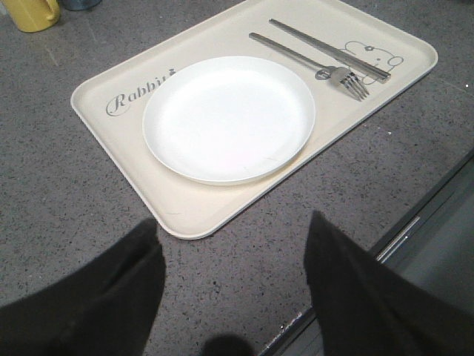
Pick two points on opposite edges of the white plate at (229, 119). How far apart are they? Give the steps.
Physical span ≈ 18.0 cm
Opposite edges: (143, 120), (314, 120)
Span in the image = 314 − 143 = 171 px
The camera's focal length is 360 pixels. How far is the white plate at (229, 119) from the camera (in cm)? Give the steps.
Distance from the camera = focal length × physical span / span in the image = 360 × 18.0 / 171 = 37.9 cm
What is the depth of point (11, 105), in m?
0.453
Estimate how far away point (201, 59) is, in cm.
47.2
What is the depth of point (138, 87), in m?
0.450
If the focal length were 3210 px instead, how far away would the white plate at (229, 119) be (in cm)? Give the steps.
Distance from the camera = focal length × physical span / span in the image = 3210 × 18.0 / 171 = 337.9 cm
